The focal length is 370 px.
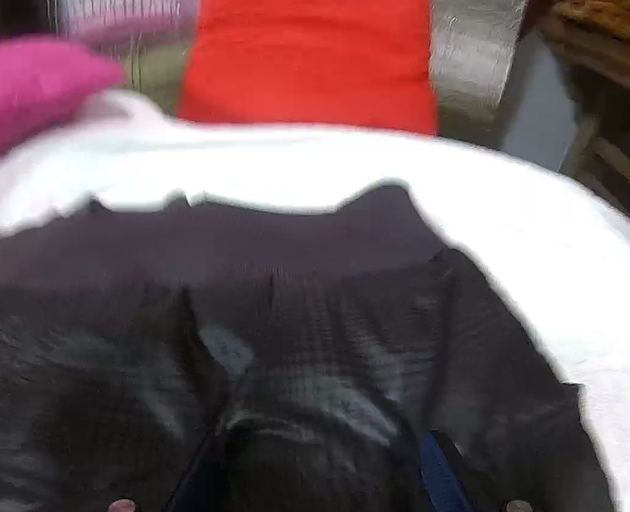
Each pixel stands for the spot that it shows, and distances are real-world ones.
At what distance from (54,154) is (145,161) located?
10.3cm

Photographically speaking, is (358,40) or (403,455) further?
(358,40)

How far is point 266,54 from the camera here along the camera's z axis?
1.592 feet

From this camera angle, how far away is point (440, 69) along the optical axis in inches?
25.33

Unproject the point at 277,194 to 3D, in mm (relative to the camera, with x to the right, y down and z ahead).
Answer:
(-31, -52, 308)

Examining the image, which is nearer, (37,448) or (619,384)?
(37,448)

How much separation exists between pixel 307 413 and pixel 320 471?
0.021 meters

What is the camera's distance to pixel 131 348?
0.447ft

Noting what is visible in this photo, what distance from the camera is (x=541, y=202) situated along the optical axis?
361 mm

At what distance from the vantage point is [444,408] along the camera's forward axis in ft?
0.394

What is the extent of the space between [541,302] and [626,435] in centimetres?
11.3

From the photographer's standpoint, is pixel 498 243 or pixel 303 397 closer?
pixel 303 397

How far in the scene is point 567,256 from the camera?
0.278 meters

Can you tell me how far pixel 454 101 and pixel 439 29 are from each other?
0.155m

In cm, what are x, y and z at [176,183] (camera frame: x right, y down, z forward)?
(-12.6, -7.2, 32.6)

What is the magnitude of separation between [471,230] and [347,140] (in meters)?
0.177

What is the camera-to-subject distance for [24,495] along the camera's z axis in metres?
0.079

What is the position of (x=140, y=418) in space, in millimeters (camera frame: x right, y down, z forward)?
(-62, 54, 111)

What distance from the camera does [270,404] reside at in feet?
0.389

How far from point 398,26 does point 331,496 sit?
610 mm

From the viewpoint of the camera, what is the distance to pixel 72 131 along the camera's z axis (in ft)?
1.082

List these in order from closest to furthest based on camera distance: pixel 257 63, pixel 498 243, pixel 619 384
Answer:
pixel 619 384, pixel 498 243, pixel 257 63

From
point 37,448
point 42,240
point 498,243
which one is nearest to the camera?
point 37,448
